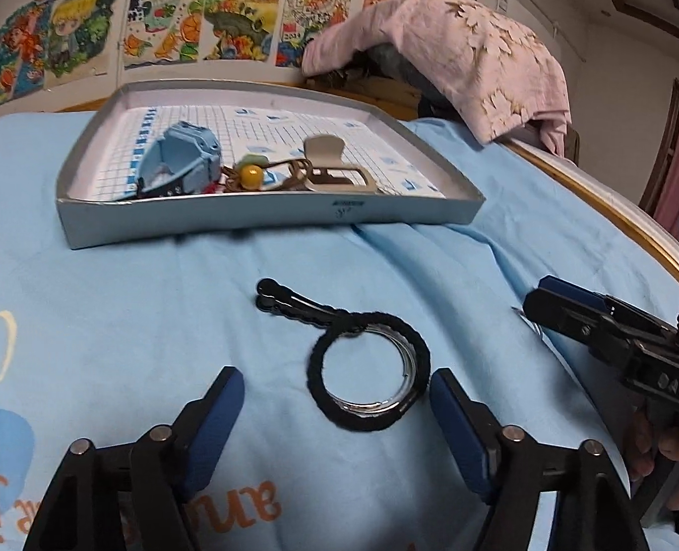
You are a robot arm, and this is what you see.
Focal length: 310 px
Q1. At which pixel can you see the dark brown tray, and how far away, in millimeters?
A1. This photo doesn't show any dark brown tray.

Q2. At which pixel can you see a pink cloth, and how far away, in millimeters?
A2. <466, 57>, 415 millimetres

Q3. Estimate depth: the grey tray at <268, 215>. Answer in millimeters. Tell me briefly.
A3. Close to 180 millimetres.

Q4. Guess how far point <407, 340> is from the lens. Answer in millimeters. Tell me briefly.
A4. I'd say 140 millimetres.

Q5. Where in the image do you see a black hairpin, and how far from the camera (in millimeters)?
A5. <292, 302>, 146 millimetres

